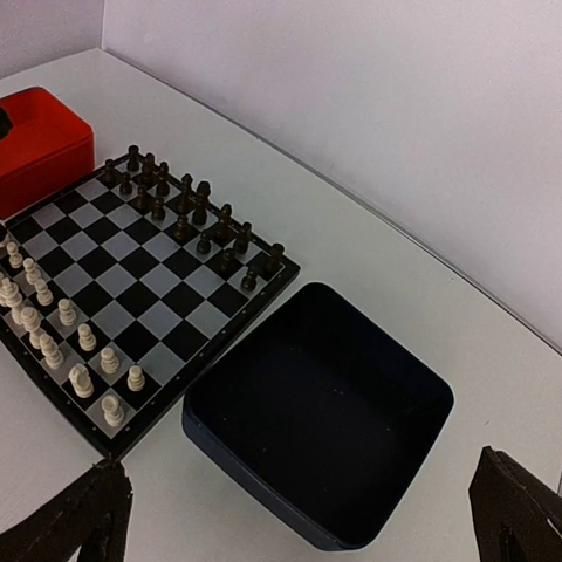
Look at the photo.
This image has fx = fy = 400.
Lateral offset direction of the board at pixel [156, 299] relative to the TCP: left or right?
Left.

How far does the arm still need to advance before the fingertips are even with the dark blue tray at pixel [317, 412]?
21.2 centimeters.

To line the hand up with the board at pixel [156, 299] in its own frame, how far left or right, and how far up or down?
Left 13.8 centimeters and down 9.2 centimeters.

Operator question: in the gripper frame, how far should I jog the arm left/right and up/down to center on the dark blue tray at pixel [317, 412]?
Right 1.7 centimeters and down 18.5 centimeters.

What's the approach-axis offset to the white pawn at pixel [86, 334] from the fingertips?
19.3 centimeters.

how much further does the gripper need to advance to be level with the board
26.6 centimeters.

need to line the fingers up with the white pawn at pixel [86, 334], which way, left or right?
Left.

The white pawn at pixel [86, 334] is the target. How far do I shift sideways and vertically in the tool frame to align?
Left 17.9 centimeters and down 8.6 centimeters.

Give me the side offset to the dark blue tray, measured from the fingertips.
Right 1.7 centimeters.

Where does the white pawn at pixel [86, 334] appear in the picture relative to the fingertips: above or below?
Above.

